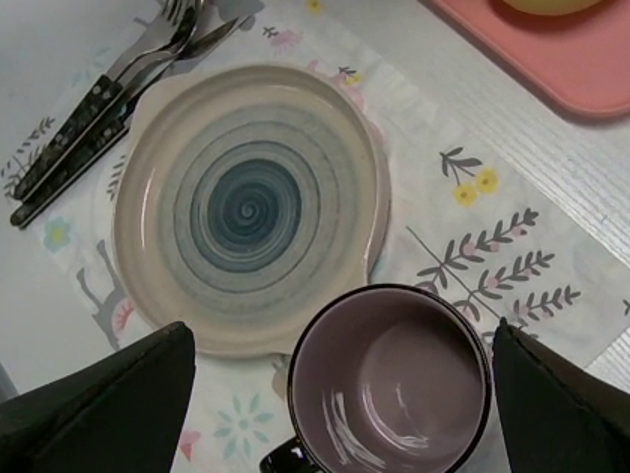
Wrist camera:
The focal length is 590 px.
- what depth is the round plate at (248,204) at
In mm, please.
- 381 mm
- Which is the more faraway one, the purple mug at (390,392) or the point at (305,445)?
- The purple mug at (390,392)
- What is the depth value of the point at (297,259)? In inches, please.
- 14.1 in
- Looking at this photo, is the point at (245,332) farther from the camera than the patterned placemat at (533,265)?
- Yes
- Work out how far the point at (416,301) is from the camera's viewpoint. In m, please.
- 0.258 m
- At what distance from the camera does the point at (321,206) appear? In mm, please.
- 360 mm
